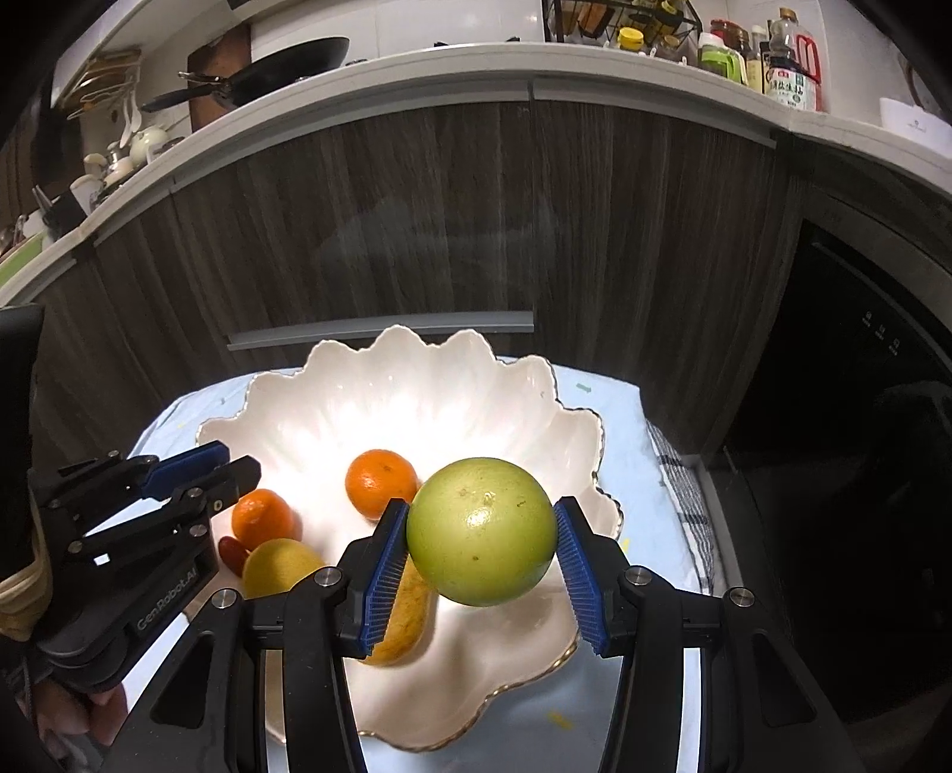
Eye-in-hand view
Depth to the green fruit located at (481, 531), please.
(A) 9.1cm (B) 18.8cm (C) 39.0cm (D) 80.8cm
A
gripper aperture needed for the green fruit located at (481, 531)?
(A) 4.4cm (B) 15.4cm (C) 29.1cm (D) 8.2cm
A
